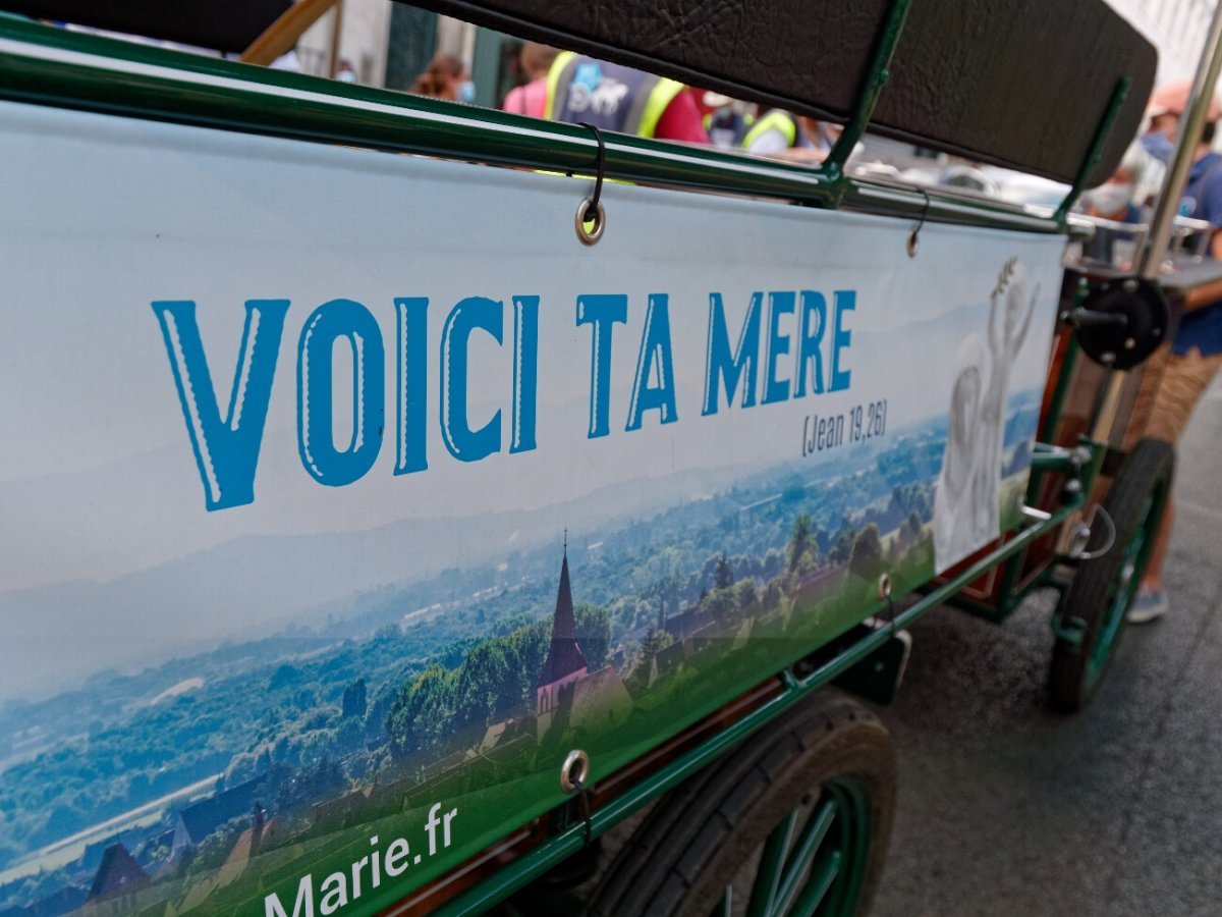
[request] the surface at (297, 181) or the cart wheel at (1110, 576) nearer to camera
a: the cart wheel at (1110, 576)
b: the surface at (297, 181)
[reply] b
[request] Is it the case that the surface at (642, 593) is closer to the camera than the surface at (901, 364)?
a: Yes
b: No
[reply] a
[request] Has the surface at (864, 526) got more than 300 centimetres of space between it and the camera?
a: Yes
b: No
[reply] b
[request] Tell me how far it is between the cart wheel at (1110, 576) and the surface at (864, 526).
a: 129 centimetres
b: 255 centimetres
[reply] a
